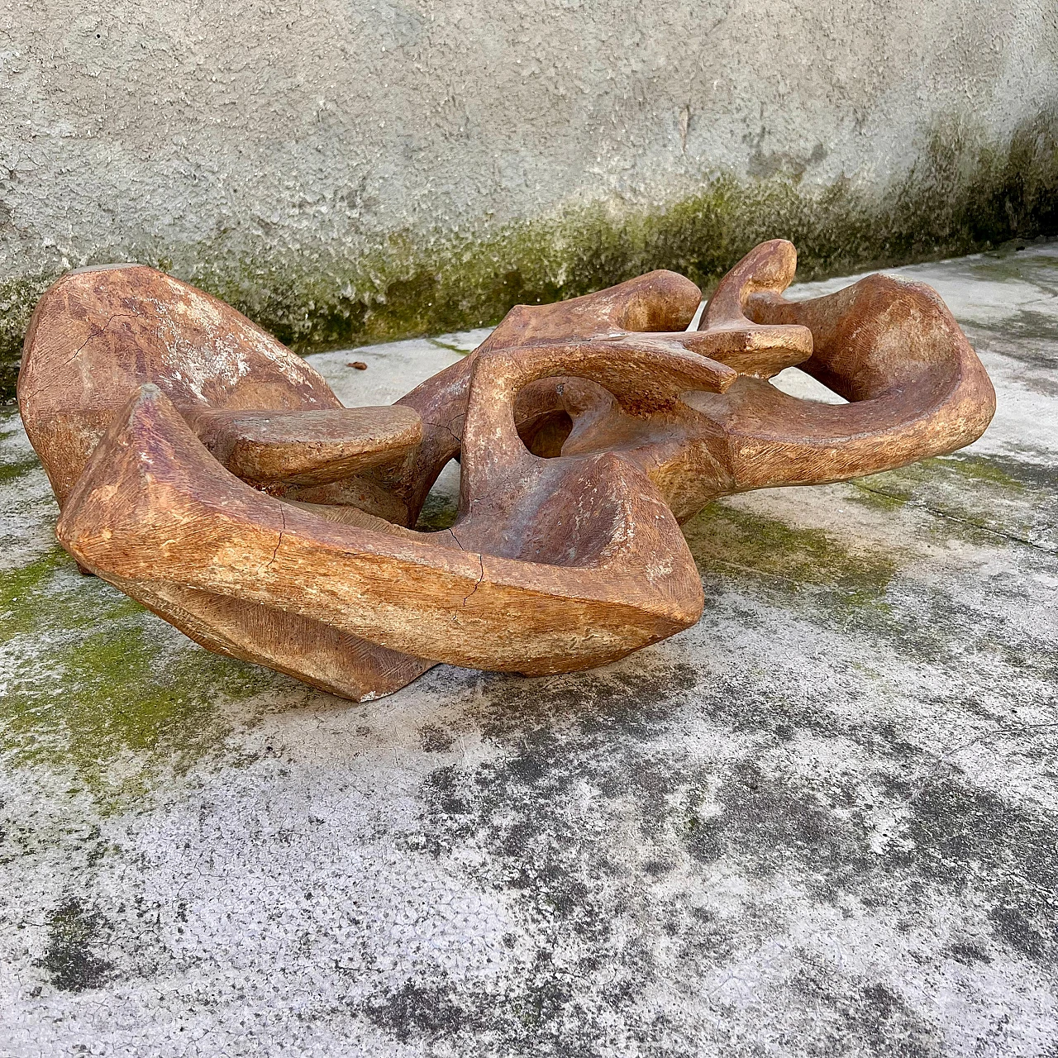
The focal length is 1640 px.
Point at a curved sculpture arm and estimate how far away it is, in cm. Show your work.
Position in the image: (374, 570)
Endpoints: (67, 502), (696, 618)
Size in pixels = √((696 − 67)² + (618 − 502)²) = 640 px
Physical size ≈ 62.5 cm
Distance from the camera = focal length × physical size ÷ size in pixels = 1640 × 62.5 ÷ 640 = 160.2 cm
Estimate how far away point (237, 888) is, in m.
1.56
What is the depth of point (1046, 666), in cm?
187.1
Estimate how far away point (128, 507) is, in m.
1.52
